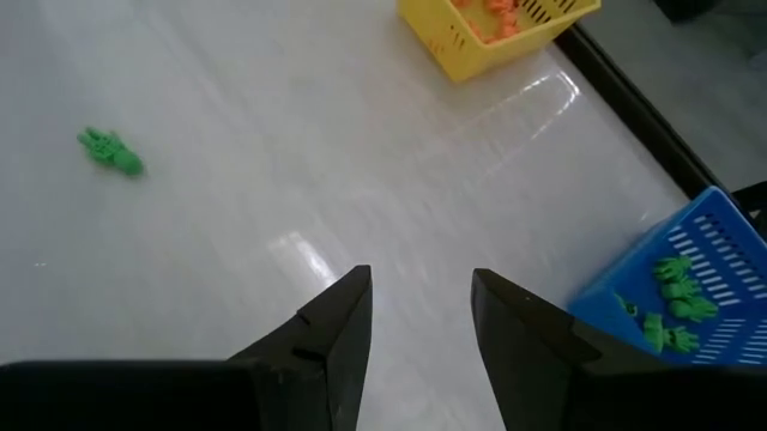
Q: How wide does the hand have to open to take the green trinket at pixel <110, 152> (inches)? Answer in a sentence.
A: Measured across, the green trinket at pixel <110, 152> comes to 0.7 inches.
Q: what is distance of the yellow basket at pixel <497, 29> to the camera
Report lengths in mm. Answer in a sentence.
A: Relative to the camera, the yellow basket at pixel <497, 29> sits at a depth of 362 millimeters.
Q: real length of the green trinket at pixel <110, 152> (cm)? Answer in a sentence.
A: At its longest, the green trinket at pixel <110, 152> measures roughly 3.7 centimeters.
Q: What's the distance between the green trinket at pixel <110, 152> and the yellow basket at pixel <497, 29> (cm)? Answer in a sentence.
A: The green trinket at pixel <110, 152> and the yellow basket at pixel <497, 29> sit about 32.9 centimeters from each other.
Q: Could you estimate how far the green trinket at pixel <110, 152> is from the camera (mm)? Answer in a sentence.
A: From the lens, the green trinket at pixel <110, 152> is about 225 millimeters away.
